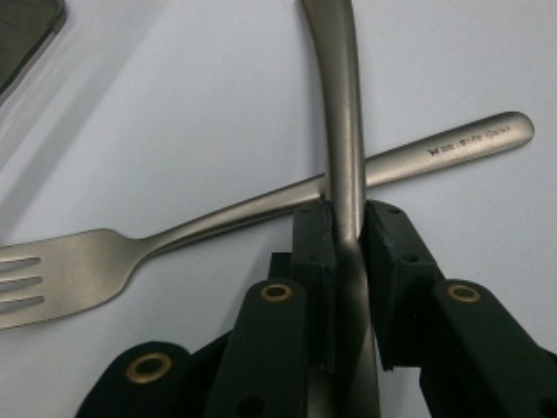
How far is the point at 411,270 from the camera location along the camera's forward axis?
7.0 centimetres

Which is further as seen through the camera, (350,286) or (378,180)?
(378,180)

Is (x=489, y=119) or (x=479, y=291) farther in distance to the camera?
(x=489, y=119)

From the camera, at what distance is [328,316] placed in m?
0.075

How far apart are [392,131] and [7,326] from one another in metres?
0.129

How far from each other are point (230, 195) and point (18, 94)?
86 millimetres

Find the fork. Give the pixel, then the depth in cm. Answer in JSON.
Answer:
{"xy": [75, 262], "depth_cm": 11.8}

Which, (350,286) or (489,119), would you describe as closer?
(350,286)

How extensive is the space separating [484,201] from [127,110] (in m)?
0.123

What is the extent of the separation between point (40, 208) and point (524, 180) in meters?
0.155

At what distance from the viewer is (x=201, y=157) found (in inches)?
5.01

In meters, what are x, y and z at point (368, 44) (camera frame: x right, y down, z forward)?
(0.033, -0.061, 0.137)

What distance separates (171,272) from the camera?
0.115 meters

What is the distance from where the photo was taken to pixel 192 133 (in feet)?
0.428

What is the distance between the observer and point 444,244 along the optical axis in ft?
0.363

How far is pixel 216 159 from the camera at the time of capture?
4.97 inches

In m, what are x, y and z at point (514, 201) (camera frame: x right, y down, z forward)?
(0.075, -0.003, 0.113)

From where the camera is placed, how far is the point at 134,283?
0.115 m
